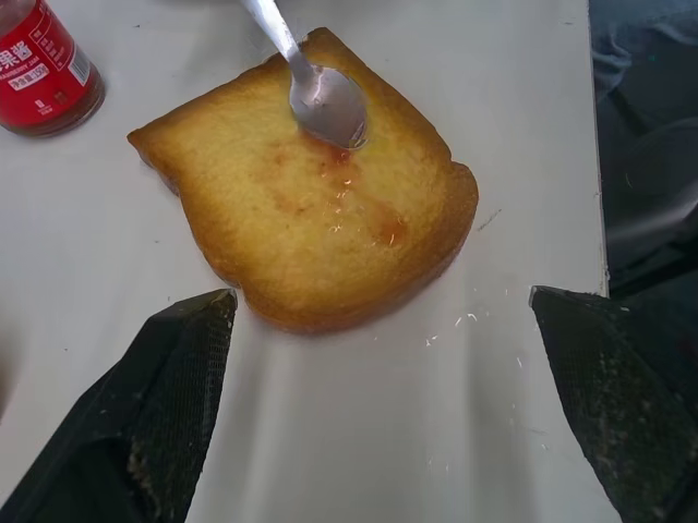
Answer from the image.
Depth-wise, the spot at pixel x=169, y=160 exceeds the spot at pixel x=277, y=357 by twenty-six millimetres.
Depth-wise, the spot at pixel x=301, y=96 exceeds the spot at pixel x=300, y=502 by thirty-three millimetres.
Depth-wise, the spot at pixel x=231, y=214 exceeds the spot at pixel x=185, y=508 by ninety-three millimetres.
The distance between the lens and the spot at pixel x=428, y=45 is two hundred twenty-six millimetres.
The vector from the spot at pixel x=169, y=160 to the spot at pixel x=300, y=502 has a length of one hundred forty-three millimetres.
